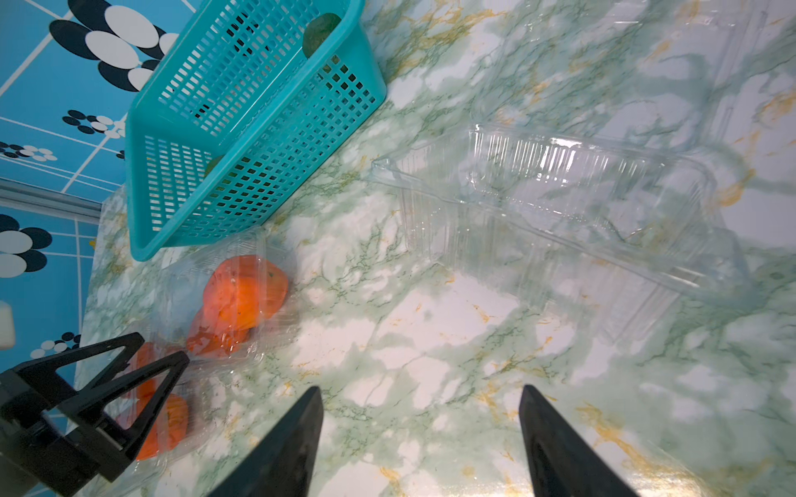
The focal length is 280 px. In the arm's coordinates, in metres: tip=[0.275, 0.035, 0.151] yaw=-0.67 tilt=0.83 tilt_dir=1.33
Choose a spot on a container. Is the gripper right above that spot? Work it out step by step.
Container: at (581, 225)
Spot straight below the gripper: (487, 359)
Error right in the image: about 0.077 m
Error up in the image: about 0.094 m
Image right, in the arm's axes = (cos(yaw), sin(yaw)) = (cos(-0.67), sin(-0.67)) = (0.784, -0.621)
Image up, in the arm's axes = (-sin(yaw), cos(yaw)) = (0.621, 0.784)
Move = error right * image right + error up * image up = 0.077 * (0.784, -0.621) + 0.094 * (0.621, 0.784) = (0.119, 0.026) m
Target = tip + move = (0.275, 0.035) + (0.119, 0.026) = (0.394, 0.061) m
Distance to move = sqrt(0.119^2 + 0.026^2) = 0.122 m
Lined up (within 0.02 m)? 0.122 >= 0.02, so no
